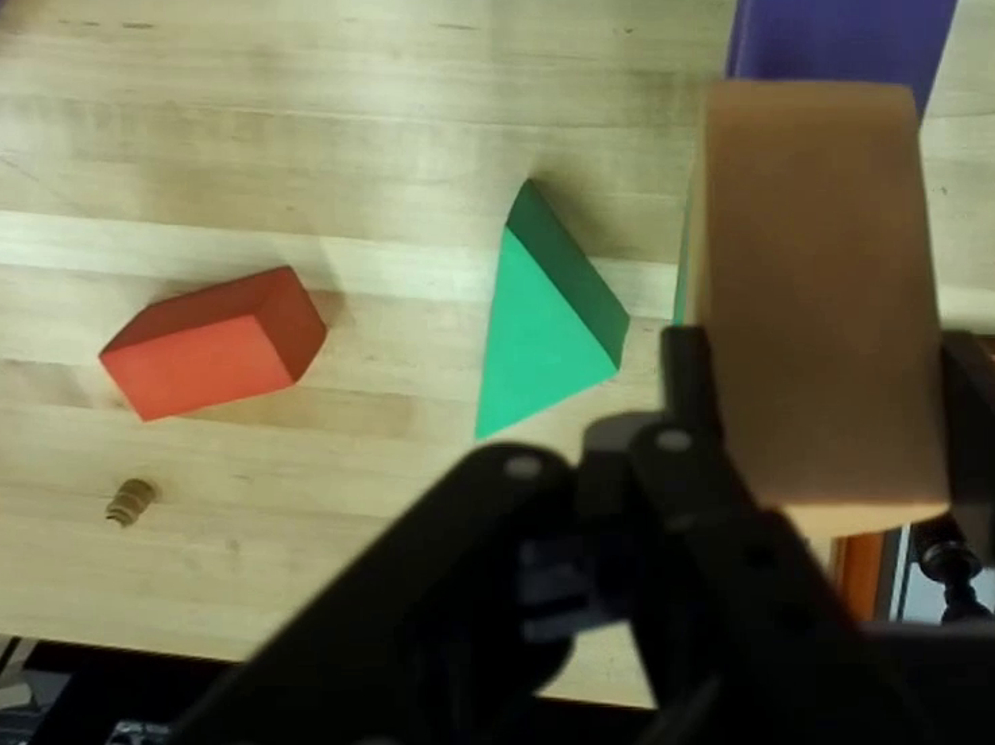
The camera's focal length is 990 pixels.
depth of the red block - 38.9 centimeters
the red block size along longest axis - 8.4 centimeters
depth at the green triangle - 36.7 centimeters
true distance the red block at (201, 357) to the green triangle at (539, 341) - 13.7 centimeters
required jaw opening for the red block - 4.9 centimeters
